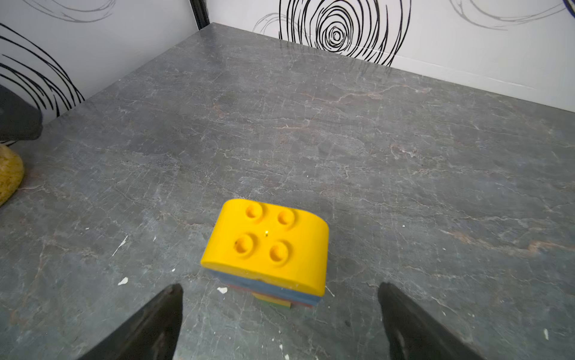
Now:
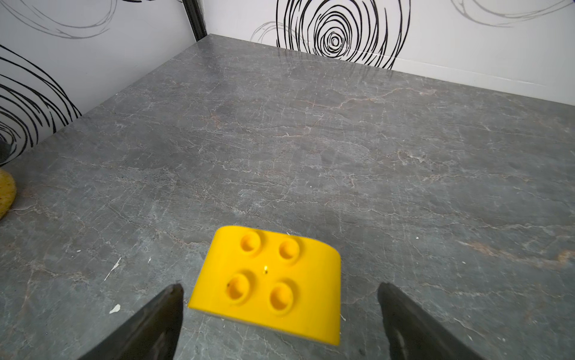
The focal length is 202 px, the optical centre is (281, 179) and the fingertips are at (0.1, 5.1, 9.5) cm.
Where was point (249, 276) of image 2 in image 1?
[253, 237]
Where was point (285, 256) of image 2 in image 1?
[282, 222]
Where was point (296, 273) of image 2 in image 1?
[291, 236]
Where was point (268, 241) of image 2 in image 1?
[269, 211]
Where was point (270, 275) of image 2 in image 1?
[269, 237]
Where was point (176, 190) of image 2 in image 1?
[180, 175]
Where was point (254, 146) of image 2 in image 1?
[254, 136]
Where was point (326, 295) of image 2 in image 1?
[315, 253]
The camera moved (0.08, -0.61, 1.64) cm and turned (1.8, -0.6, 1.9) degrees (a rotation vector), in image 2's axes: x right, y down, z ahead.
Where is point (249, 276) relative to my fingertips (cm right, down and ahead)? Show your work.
Same point in image 1: (253, 237)
Lens distortion: small
With the camera's turn undone = (253, 237) rotated by (-1.8, 0.6, -1.9) degrees = (257, 245)
Shift in y = 245 - 276 = -31 px
Pixels from centre = 245 - 179 = 66 px
Depth = (focal length * move down - pixels from centre * move ahead) / shift = (202 * (-0.61) - 66 * 1.64) / (-31) = (-123.22 - 108.24) / (-31) = -231.46 / (-31) = 7.5 cm
Right of the camera ≈ -1.2 cm
Down from the camera ≈ 3.3 cm
Offset = (right, down, depth) - fingertips = (-1.2, 3.3, 7.5) - (0.1, 5.1, 9.5) = (-1.3, -1.8, -2.0) cm
Between the fingers? no
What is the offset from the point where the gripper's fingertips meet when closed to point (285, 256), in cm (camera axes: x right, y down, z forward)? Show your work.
Same point in image 1: (282, 222)
Lens distortion: small
With the camera's turn undone = (282, 222) rotated by (-1.8, 0.6, -1.9) degrees = (286, 229)
Shift in y = 229 - 256 = -27 px
Pixels from centre = 229 - 179 = 50 px
Depth = (focal length * move down - pixels from centre * move ahead) / shift = (202 * (-0.61) - 50 * 1.64) / (-27) = (-123.22 - 82) / (-27) = -205.22 / (-27) = 7.6 cm
Right of the camera ≈ 0.1 cm
Down from the camera ≈ 2.7 cm
Offset = (right, down, depth) - fingertips = (0.1, 2.7, 7.6) - (0.1, 5.1, 9.5) = (0.0, -2.4, -1.9) cm
Between the fingers? no
